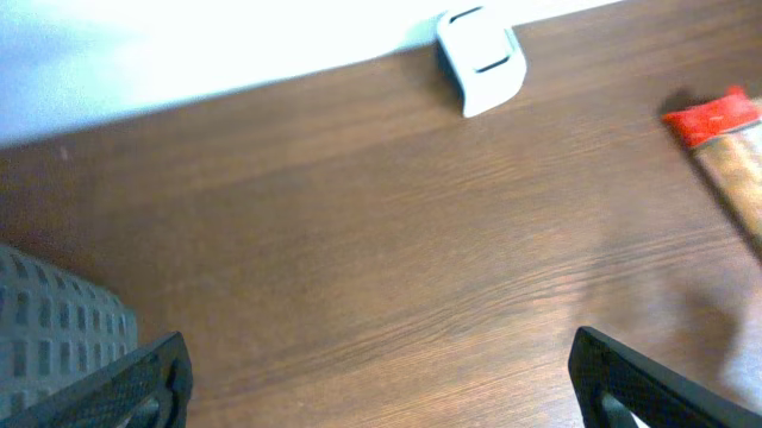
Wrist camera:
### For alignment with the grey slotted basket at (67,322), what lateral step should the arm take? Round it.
Left 0.27 meters.

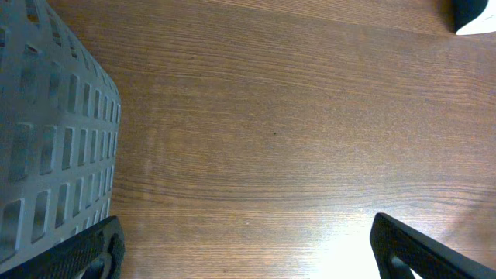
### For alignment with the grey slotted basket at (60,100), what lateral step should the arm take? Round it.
Left 0.11 meters.

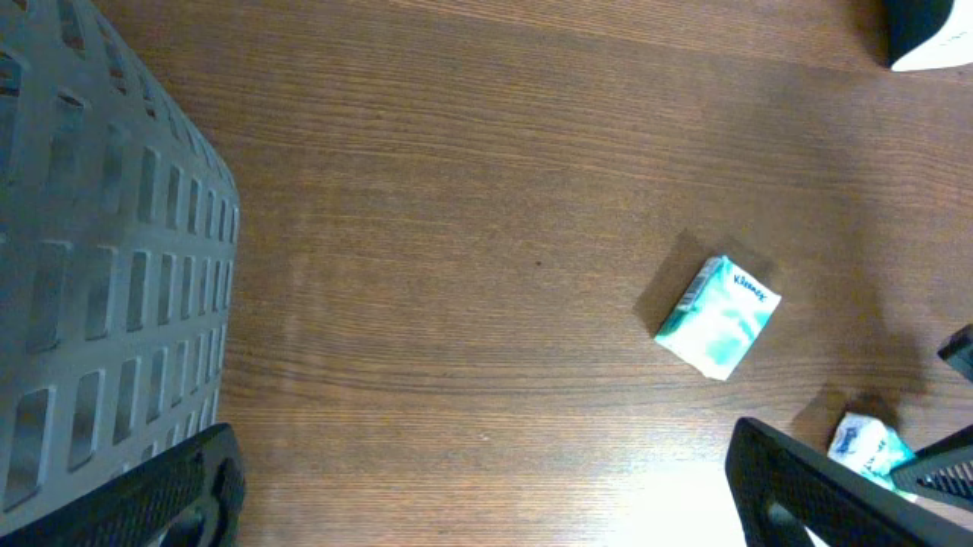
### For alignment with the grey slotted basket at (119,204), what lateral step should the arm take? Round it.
Left 0.11 meters.

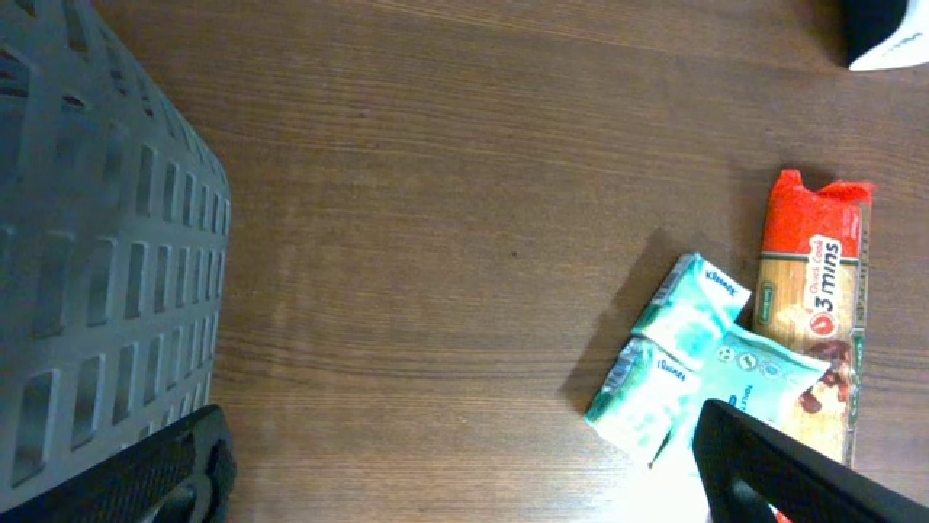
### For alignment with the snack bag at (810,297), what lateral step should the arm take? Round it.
Right 0.27 meters.

